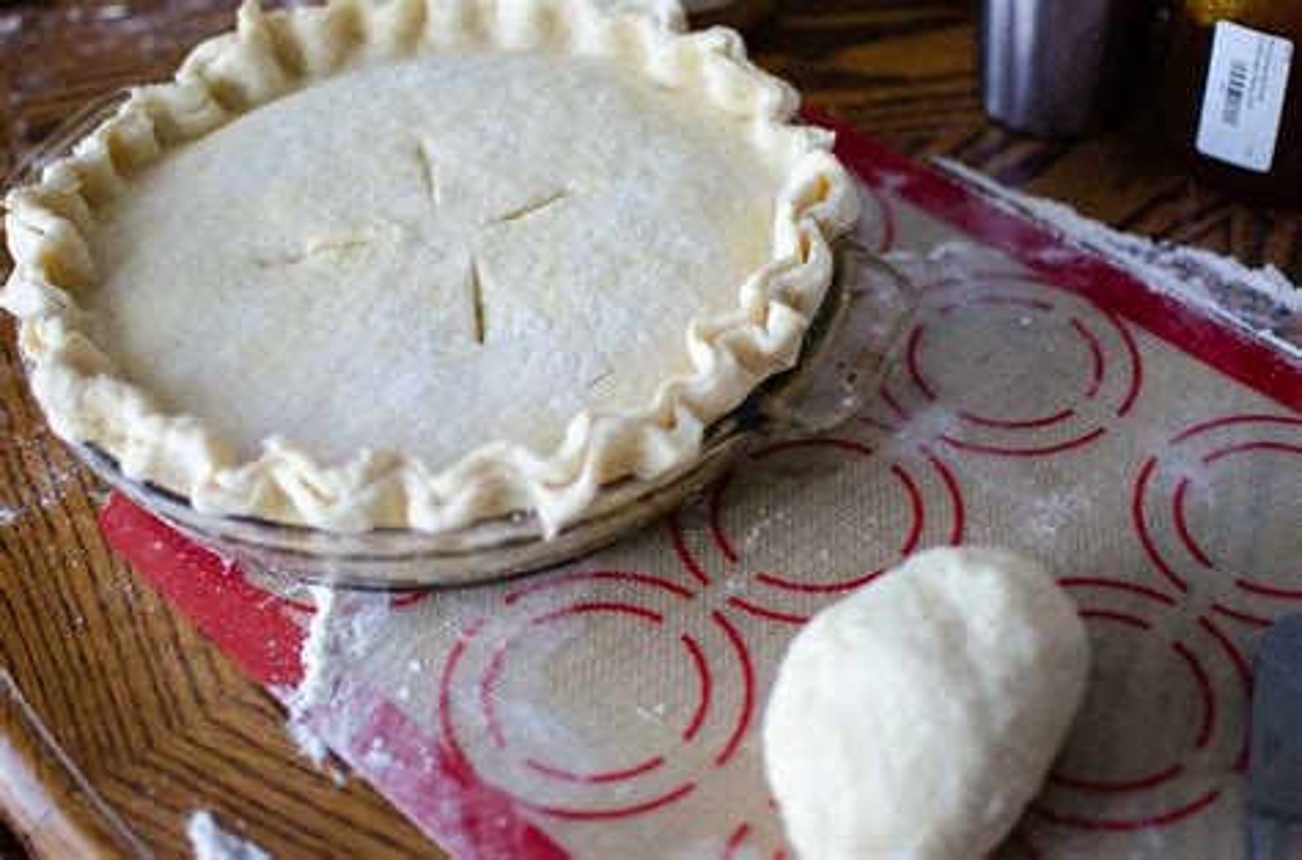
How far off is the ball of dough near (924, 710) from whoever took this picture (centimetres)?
57.1 centimetres.
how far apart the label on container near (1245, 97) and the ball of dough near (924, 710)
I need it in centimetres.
29.6 centimetres.
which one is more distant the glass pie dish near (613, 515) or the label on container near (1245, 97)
The label on container.
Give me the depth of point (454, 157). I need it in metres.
0.722 metres.
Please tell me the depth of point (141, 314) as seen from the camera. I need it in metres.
0.680 metres.
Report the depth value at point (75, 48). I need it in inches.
36.4 inches.
